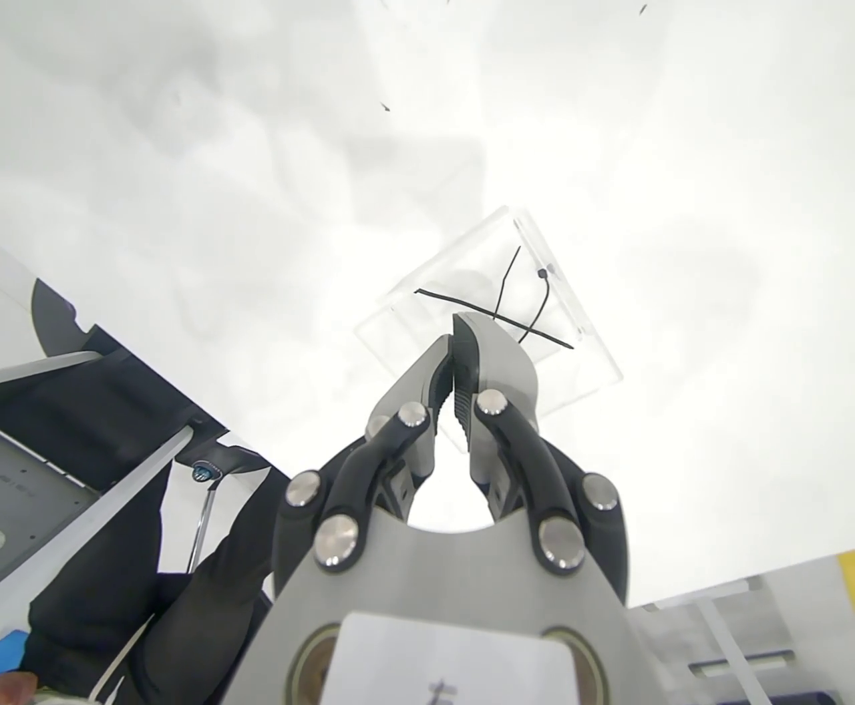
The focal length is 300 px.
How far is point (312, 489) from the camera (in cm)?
7.1
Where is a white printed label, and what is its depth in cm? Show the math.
Pixel: (384, 659)
Edge pixels: (332, 658), (572, 658)
Size in pixels = 572 - 332 = 240 px
Physical size: about 3.5 cm
Depth = focal length * physical size / size in pixels = 300 * 3.5 / 240 = 4.4 cm
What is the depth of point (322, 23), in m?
0.125
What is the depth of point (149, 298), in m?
0.184
